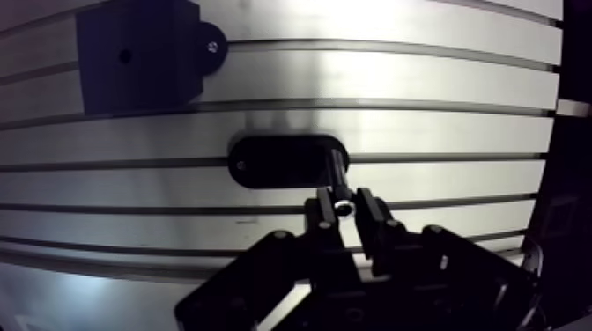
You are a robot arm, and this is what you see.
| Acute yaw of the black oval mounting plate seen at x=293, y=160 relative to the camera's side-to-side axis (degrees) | 0 |
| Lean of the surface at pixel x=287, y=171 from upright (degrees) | 80 |
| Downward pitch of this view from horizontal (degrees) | 68 |
